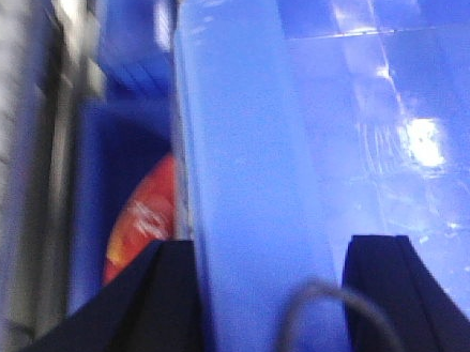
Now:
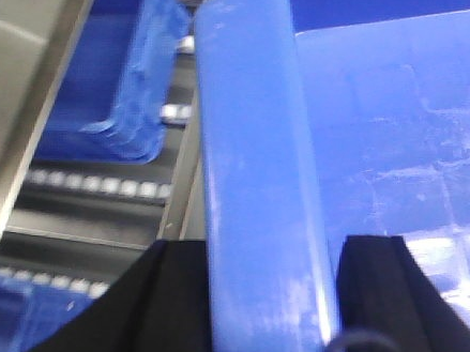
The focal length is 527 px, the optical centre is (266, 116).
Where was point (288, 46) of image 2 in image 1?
moved
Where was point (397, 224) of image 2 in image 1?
[340, 135]
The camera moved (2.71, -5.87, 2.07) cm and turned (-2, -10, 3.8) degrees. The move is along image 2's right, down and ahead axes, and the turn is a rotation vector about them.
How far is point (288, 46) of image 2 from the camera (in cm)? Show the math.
Match in image 1: it moved, so can't triangulate
Depth ~ 10.3 cm
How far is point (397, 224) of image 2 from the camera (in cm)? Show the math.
Match in image 1: (340, 135)
Lens distortion: small
Without the rotation = (340, 135) rotated by (2, 10, -3.8) degrees = (438, 109)
Parallax in y = 109 - 224 = -115 px
Pixels from centre = 109 - 116 = -7 px
Depth = (focal length * move down - pixels from centre * move ahead) / parallax = (527 * (-5.87) - (-7) * 2.07) / (-115) = (-3093.49 - (-14.49)) / (-115) = -3079 / (-115) = 26.8 cm
